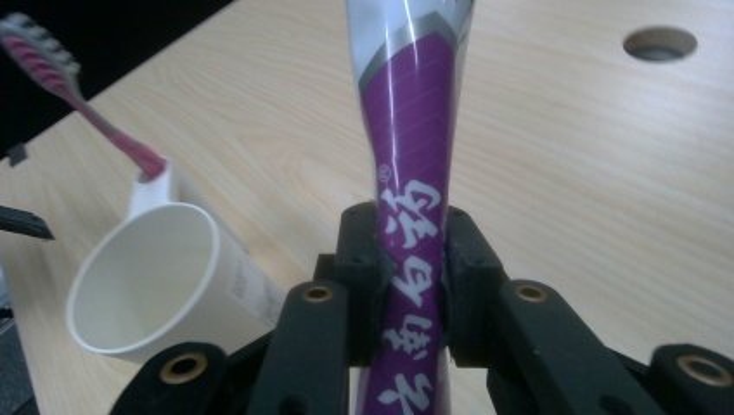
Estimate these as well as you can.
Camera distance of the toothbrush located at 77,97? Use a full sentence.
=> The distance from the camera to the toothbrush located at 77,97 is 0.165 meters.
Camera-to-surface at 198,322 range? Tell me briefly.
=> The depth at the surface at 198,322 is 0.155 meters.
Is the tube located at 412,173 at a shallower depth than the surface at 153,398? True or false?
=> False
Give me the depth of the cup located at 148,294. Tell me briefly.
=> The depth of the cup located at 148,294 is 0.201 meters.
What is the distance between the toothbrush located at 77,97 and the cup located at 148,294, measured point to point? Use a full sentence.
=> distance from the toothbrush located at 77,97 to the cup located at 148,294 is roughly 0.103 meters
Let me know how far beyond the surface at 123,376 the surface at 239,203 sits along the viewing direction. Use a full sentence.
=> The range offset of the surface at 239,203 beyond the surface at 123,376 is 0.070 meters.
